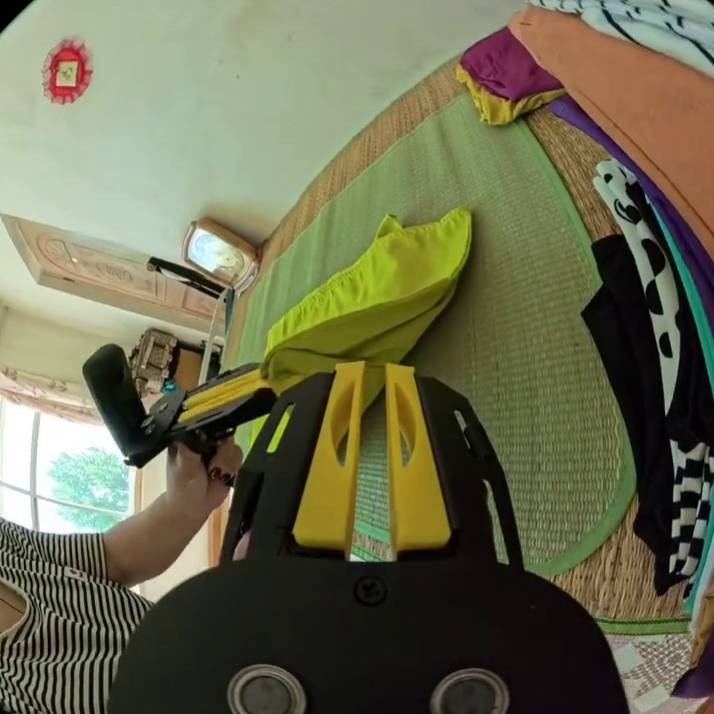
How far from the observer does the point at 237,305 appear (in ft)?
4.46

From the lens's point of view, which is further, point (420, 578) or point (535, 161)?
point (535, 161)

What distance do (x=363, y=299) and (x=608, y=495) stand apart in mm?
385

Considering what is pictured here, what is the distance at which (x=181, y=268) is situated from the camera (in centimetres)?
140.1

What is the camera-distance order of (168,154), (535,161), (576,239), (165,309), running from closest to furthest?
1. (576,239)
2. (535,161)
3. (168,154)
4. (165,309)

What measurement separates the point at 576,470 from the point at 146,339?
2940 mm

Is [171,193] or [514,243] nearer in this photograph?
[514,243]

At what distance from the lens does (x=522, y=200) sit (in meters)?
0.25

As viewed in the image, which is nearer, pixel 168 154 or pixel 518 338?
pixel 518 338

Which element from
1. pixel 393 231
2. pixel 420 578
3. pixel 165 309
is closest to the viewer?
pixel 420 578

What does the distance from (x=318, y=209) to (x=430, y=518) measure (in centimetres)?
85.4

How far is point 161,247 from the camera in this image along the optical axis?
1.23 meters

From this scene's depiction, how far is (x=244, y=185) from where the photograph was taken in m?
0.90

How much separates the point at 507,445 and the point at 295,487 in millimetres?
203

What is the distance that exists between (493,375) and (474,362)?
0.03 meters

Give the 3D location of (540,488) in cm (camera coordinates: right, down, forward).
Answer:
(14.0, 9.9, 17.3)

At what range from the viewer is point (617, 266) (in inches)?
5.96

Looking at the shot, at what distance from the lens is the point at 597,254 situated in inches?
6.85

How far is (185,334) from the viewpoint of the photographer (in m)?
2.37

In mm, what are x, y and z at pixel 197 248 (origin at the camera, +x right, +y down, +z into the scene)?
(-747, -510, 1163)

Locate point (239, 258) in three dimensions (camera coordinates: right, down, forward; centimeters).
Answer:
(-53.6, -44.9, 119.4)

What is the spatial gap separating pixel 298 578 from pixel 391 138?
0.75 metres

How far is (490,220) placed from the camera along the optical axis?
282 mm
